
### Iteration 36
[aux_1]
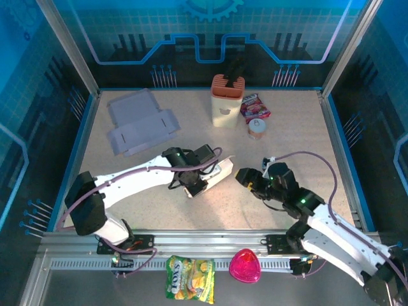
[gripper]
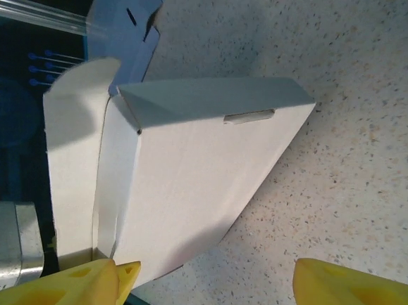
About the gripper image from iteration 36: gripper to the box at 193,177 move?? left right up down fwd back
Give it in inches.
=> That's 0.3 in to the left, 0.0 in up and 2.8 in forward.

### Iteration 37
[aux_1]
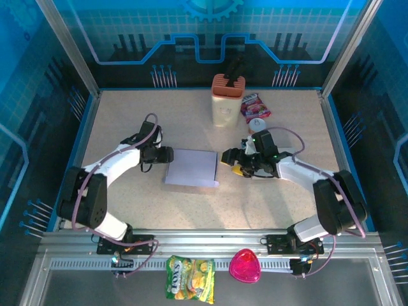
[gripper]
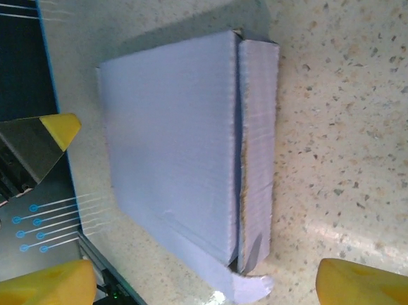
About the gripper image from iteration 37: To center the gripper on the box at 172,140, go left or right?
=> My answer: left.
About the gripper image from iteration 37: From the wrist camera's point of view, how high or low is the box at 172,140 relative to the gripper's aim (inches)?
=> A correction of 0.2 in up.
